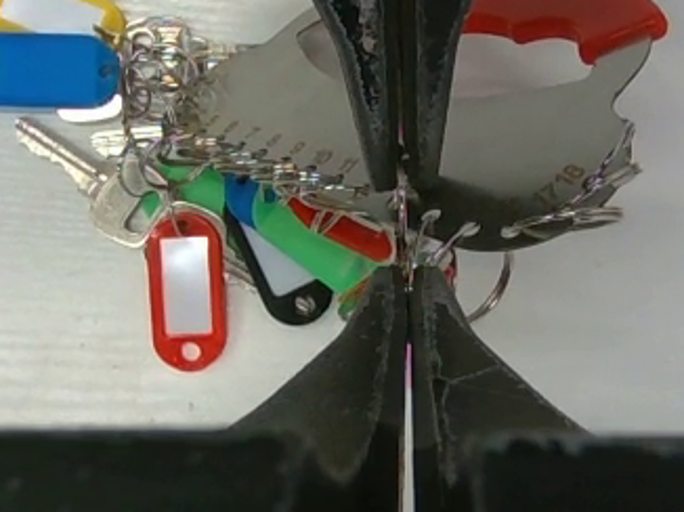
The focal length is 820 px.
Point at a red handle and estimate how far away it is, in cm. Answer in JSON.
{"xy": [527, 3], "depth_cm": 18.5}
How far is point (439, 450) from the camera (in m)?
0.071
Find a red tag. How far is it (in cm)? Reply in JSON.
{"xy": [185, 259], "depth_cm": 24.7}
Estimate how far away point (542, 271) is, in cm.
26.5
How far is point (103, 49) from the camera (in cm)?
24.3
